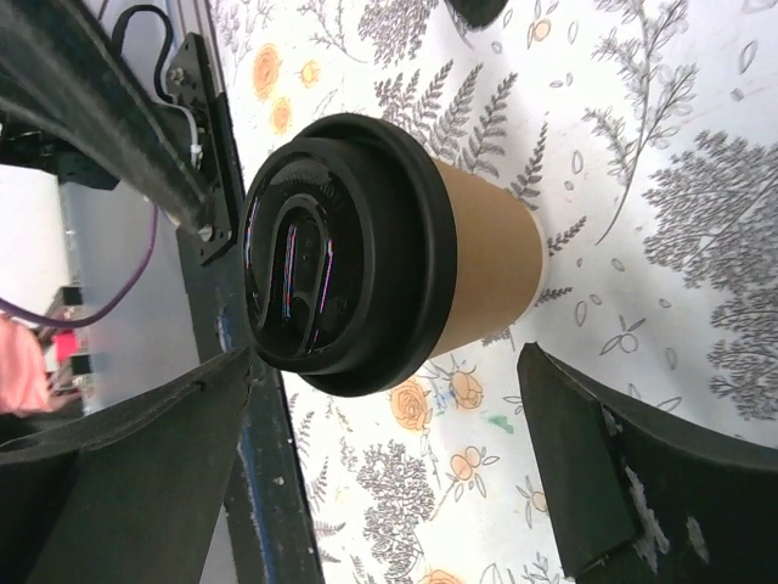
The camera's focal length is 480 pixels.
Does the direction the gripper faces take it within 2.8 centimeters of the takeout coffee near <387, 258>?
no

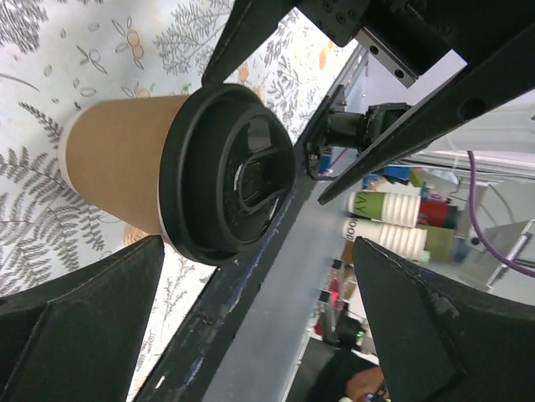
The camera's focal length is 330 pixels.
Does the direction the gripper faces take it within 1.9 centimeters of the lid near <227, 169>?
no

